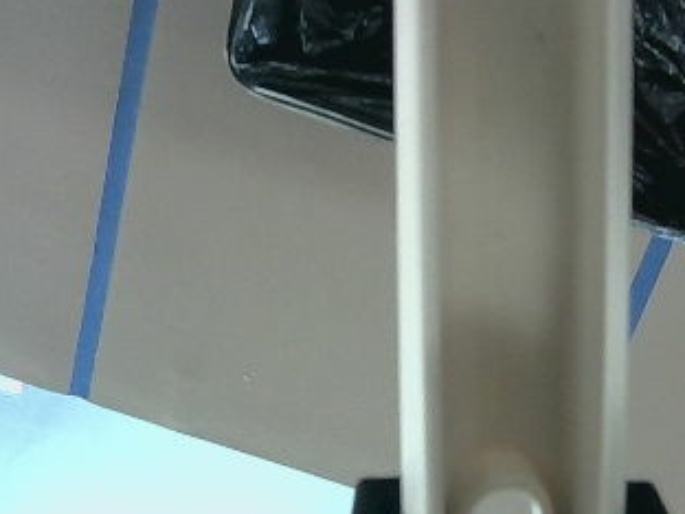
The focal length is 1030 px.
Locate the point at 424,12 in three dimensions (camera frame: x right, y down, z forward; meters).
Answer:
(0.011, -0.033, 0.139)

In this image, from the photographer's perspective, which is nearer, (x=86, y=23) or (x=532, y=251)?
(x=532, y=251)

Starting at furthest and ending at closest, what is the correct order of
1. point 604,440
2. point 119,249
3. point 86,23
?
point 119,249, point 86,23, point 604,440

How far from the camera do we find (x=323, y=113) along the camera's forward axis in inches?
14.85

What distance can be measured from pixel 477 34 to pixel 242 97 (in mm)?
373

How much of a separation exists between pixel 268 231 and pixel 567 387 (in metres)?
0.39

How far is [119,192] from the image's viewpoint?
1.747 ft

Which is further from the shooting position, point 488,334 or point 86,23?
point 86,23

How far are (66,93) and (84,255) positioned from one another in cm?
8.3

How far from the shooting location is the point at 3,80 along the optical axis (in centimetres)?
52.2

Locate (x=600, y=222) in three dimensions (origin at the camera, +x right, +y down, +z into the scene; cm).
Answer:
(3.6, -0.5, 14.1)

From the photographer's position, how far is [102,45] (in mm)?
507

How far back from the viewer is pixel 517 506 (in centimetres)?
15.0

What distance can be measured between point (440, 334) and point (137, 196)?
0.41 m

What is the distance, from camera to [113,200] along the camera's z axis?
0.53 m

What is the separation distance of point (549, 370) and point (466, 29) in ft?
0.16

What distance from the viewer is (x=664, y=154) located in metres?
0.39

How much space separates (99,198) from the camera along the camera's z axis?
1.753ft

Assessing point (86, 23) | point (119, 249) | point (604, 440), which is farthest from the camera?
point (119, 249)

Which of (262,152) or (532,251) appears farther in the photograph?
(262,152)

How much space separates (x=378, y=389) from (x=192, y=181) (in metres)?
0.15

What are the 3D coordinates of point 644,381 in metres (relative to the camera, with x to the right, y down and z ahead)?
(0.153, 0.063, 0.508)

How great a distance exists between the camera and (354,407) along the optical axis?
555 mm
